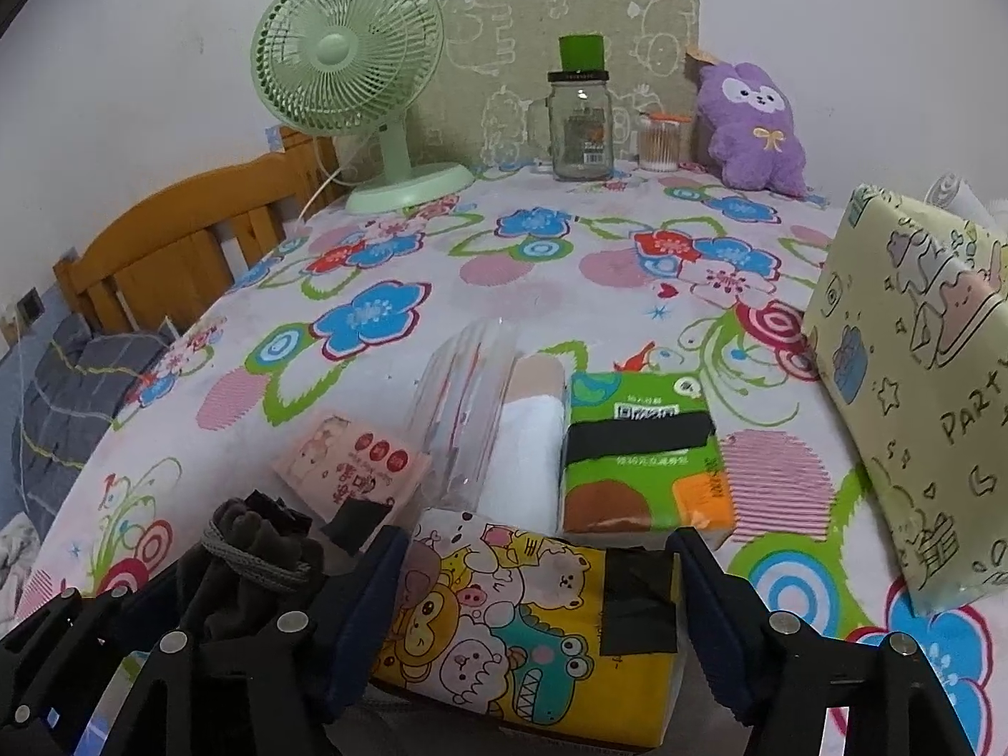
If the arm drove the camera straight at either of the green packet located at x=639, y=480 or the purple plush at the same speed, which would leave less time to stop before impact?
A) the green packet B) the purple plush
A)
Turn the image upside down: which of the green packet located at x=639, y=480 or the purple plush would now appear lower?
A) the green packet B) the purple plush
B)
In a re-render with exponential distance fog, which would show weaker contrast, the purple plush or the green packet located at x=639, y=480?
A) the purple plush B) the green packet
A)
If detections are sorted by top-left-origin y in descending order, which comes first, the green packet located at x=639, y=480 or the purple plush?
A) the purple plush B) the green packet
B)
